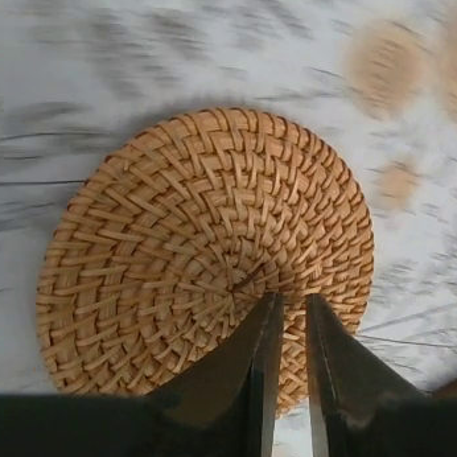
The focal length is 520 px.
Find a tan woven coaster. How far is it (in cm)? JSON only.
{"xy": [225, 206], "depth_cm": 13.4}
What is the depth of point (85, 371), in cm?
12.7
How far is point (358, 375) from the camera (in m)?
0.086
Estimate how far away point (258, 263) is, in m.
0.142
